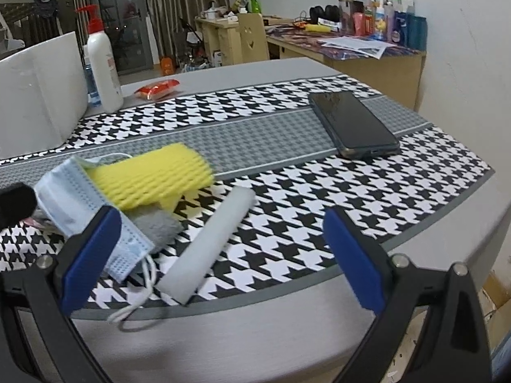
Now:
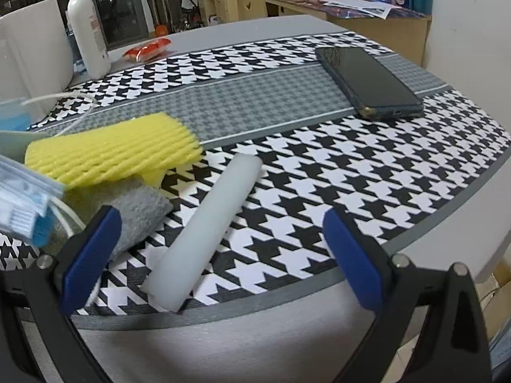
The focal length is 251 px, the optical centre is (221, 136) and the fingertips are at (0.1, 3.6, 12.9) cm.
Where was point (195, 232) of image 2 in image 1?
[200, 245]
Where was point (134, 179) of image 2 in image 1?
[153, 204]
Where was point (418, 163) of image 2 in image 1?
[389, 194]
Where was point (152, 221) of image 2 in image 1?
[165, 238]
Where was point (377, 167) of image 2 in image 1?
[351, 198]
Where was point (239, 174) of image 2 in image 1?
[236, 202]
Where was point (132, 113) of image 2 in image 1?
[145, 148]
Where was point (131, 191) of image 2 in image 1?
[151, 213]
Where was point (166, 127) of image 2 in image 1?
[184, 156]
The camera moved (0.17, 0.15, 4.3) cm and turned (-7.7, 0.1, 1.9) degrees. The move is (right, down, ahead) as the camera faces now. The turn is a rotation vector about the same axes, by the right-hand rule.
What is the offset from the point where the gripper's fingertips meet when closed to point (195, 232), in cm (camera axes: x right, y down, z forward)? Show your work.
In image 1: (200, 245)
Lens distortion: too large to triangulate
Depth by eye ~ 12.6 cm
Right of the camera ~ -1.4 cm
Down from the camera ~ 5.0 cm
Offset = (right, down, depth) - fingertips = (-1.4, 5.0, 12.6) - (0.1, 3.6, 12.9) = (-1.5, 1.4, -0.3) cm
Between the fingers? maybe
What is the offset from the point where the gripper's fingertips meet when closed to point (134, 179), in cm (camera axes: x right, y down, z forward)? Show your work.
In image 1: (153, 204)
Lens distortion: small
With the camera's turn undone = (153, 204) rotated by (7.7, -0.1, -1.9) degrees = (156, 171)
Disparity in x = 156 - 134 = 22 px
Pixels from centre = 156 - 221 = -65 px
Depth = (focal length * move right - pixels from centre * move ahead) / disparity = (251 * 0.17 - (-65) * 4.3) / 22 = (42.67 - (-279.5)) / 22 = 322.17 / 22 = 14.6 cm
Right of the camera ~ -5.4 cm
Down from the camera ~ 2.6 cm
Offset = (right, down, depth) - fingertips = (-5.4, 2.6, 14.6) - (0.1, 3.6, 12.9) = (-5.5, -1.0, 1.7) cm
Between the fingers? no
